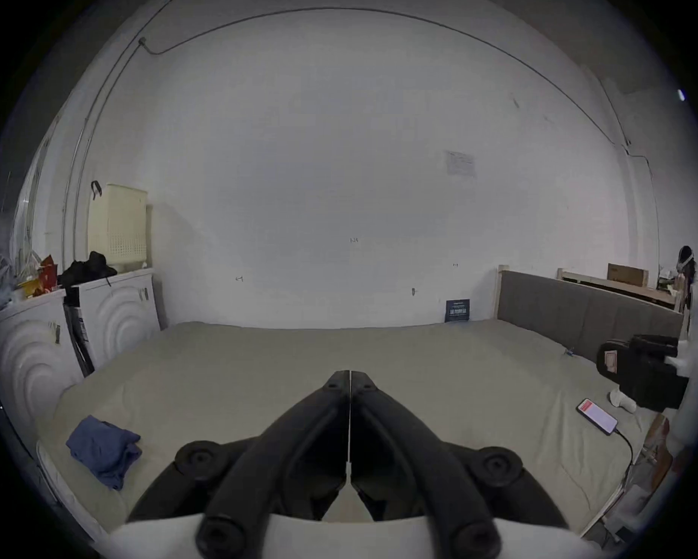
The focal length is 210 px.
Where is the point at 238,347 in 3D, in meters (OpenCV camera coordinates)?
(-0.477, 0.292, 0.816)

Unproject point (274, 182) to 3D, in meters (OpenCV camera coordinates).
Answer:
(-0.399, -0.520, 1.036)

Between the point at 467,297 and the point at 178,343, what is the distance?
1609 mm

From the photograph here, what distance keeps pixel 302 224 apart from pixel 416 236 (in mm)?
617

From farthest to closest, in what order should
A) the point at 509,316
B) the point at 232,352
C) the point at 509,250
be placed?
the point at 509,250 → the point at 509,316 → the point at 232,352

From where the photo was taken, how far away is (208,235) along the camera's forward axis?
104.4 cm

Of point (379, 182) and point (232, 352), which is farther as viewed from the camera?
point (379, 182)

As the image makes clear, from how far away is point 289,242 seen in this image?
108.2 cm

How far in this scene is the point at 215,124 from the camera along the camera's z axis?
3.108 feet

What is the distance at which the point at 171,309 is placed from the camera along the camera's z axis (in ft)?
3.524

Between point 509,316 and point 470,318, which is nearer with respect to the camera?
point 509,316

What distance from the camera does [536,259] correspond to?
47.32 inches

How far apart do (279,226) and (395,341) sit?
815 mm

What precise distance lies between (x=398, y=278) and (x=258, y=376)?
0.836 metres

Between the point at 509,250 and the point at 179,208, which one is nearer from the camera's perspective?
the point at 179,208

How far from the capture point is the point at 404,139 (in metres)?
1.047

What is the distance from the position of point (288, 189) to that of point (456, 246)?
1003 mm

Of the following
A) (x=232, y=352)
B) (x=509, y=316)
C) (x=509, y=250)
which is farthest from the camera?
(x=509, y=250)

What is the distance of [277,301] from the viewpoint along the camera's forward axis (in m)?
1.114

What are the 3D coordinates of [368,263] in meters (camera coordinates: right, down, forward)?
(0.100, -0.086, 1.122)

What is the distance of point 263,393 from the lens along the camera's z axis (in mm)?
536

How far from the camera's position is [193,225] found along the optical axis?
1.027 m

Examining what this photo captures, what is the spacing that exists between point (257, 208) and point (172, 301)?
0.827 m
